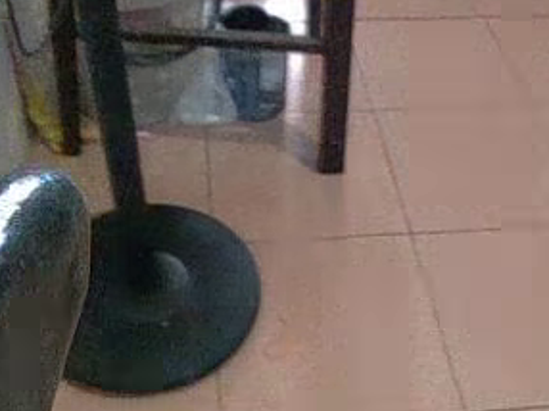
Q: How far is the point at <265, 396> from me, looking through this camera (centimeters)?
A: About 86.9 cm
